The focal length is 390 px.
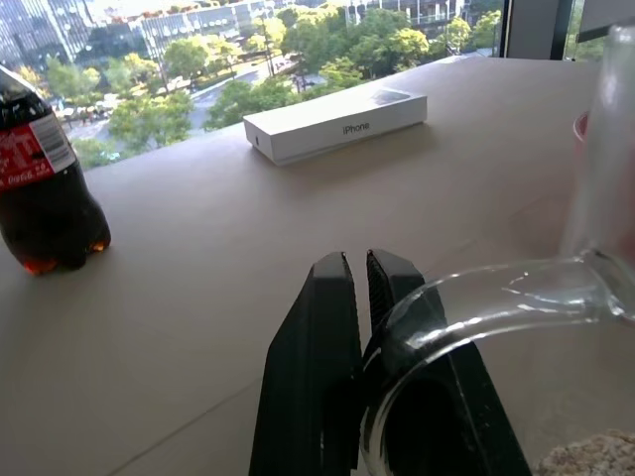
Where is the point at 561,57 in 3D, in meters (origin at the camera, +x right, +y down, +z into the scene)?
(0.635, -0.493, 1.115)

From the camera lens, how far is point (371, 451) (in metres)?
0.067

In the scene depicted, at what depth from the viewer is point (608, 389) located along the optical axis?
0.428ft

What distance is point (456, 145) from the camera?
362 millimetres

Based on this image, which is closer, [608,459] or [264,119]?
[608,459]

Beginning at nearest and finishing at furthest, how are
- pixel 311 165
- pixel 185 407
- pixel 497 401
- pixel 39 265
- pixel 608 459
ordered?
1. pixel 497 401
2. pixel 608 459
3. pixel 185 407
4. pixel 39 265
5. pixel 311 165

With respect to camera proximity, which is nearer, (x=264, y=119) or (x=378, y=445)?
(x=378, y=445)

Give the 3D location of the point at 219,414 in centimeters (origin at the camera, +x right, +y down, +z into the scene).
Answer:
(-4.1, 6.8, 15.4)

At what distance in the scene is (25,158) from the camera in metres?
0.222

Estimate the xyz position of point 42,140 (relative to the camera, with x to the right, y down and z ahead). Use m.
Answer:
(-0.162, -0.055, 0.227)

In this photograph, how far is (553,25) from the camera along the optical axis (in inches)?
43.50

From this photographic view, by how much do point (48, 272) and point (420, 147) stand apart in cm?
31.1

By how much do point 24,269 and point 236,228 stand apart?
0.154 meters

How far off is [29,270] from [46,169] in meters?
0.077

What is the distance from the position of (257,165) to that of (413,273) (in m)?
0.329

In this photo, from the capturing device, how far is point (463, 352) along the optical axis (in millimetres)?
64

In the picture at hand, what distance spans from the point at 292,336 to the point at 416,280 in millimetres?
28

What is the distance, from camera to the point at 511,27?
1.190 m

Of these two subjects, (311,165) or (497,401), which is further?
(311,165)

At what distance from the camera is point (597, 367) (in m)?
0.134

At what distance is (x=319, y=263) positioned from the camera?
85 mm

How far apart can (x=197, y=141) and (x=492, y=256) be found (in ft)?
1.275

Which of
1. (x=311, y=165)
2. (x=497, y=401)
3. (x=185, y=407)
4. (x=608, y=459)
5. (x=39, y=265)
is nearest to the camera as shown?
(x=497, y=401)
